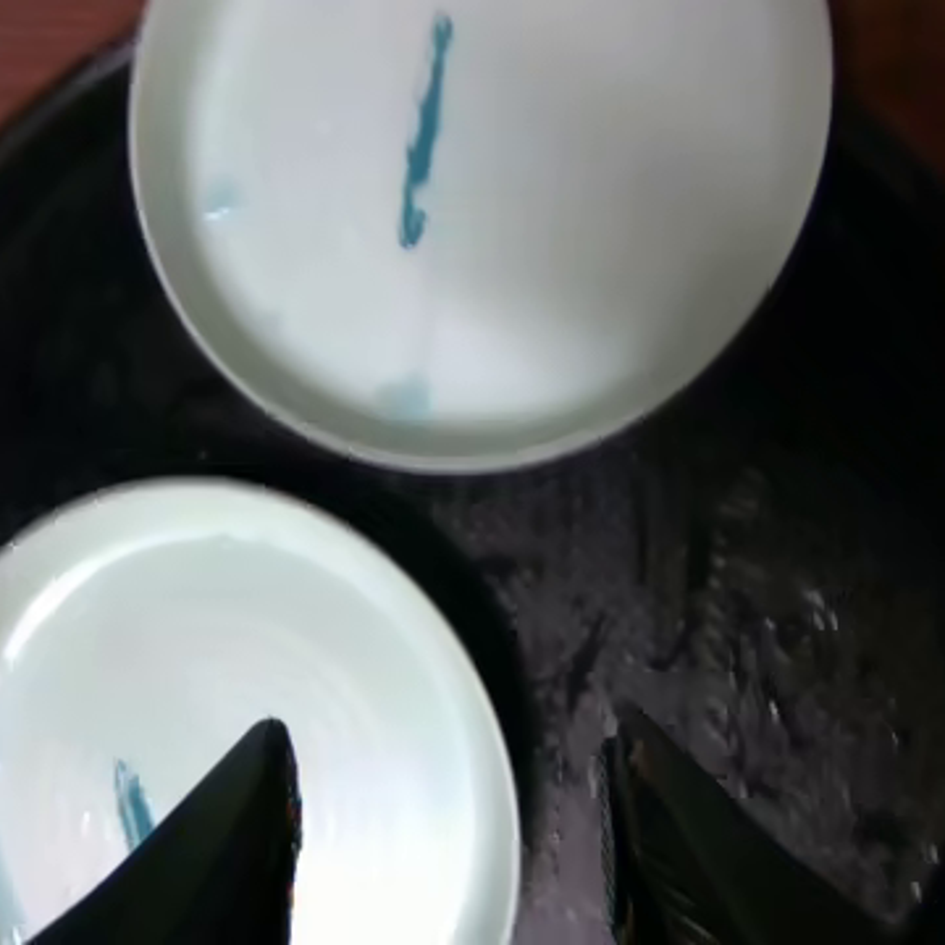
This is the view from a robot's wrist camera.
Query: How far must the arm move sideways so the gripper is aligned with the smeared plate at pixel column 185, row 612?
Result: About 7.2 cm left.
Query: How far must the end effector move forward until its tips are level with the smeared plate at pixel column 185, row 612?
Result: 13.8 cm from the fingertips.
